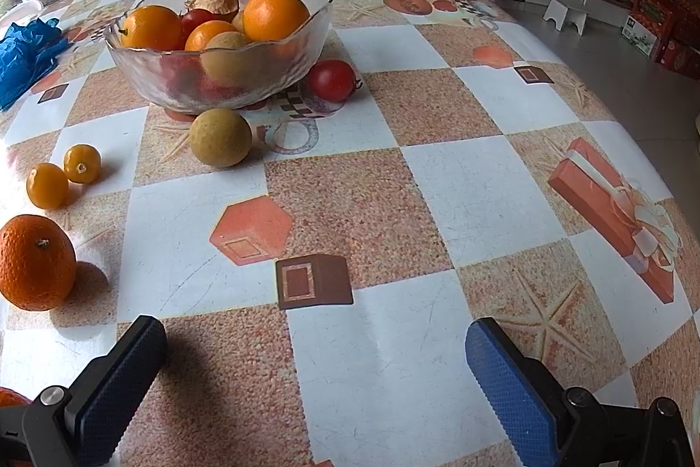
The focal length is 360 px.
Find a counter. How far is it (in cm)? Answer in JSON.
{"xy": [457, 197], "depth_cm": 14.4}
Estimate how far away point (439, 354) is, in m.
0.107
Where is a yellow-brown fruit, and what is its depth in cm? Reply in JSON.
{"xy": [220, 137], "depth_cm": 14.2}
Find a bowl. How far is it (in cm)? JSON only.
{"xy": [220, 52], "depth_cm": 13.4}
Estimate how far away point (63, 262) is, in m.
0.108
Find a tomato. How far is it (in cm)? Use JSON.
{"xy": [331, 80], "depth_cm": 17.1}
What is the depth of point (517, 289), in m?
0.118
